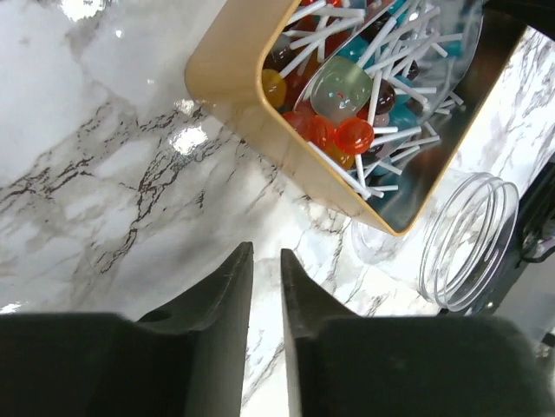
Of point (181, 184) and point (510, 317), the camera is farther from point (510, 317).
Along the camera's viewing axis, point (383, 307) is 27.9 centimetres out.
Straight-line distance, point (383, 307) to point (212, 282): 21.6 centimetres.
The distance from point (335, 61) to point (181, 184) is 7.8 centimetres.
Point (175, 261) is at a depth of 15.1 centimetres.
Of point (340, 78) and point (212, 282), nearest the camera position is point (212, 282).
